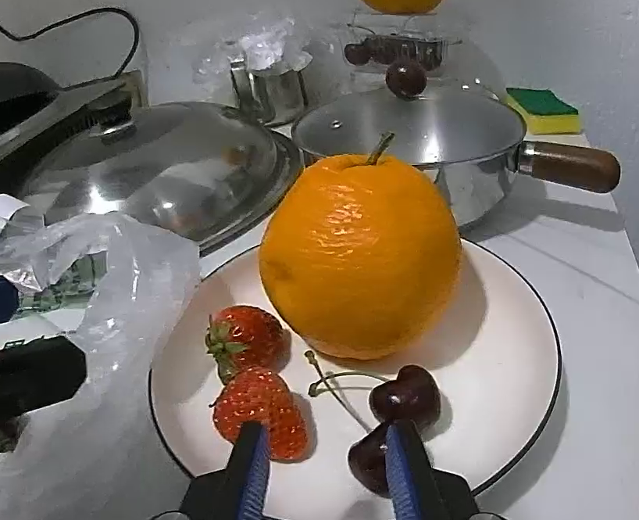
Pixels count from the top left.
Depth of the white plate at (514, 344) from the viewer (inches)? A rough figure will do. Estimated at 8 in.
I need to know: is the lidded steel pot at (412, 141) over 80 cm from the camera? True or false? False
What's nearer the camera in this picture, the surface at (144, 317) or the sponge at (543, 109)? Going with the surface at (144, 317).
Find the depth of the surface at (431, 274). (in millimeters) About 190 mm from the camera.
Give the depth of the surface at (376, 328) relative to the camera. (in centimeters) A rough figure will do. The surface at (376, 328) sits about 19 cm away.
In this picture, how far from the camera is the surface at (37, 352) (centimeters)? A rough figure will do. 11 cm or so.
